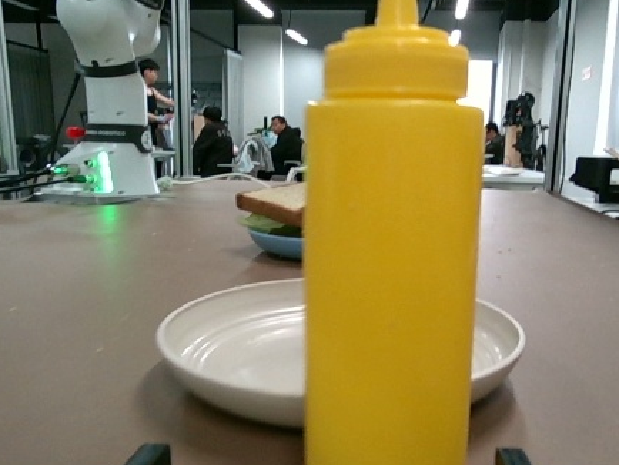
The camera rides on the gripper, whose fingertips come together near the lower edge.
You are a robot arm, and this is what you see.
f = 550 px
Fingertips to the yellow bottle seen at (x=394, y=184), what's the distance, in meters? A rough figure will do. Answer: About 0.09 meters from the yellow bottle.
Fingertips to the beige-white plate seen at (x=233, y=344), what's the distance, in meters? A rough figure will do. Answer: About 0.17 meters from the beige-white plate seen at (x=233, y=344).
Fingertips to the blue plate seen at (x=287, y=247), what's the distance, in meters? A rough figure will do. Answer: About 0.43 meters from the blue plate seen at (x=287, y=247).
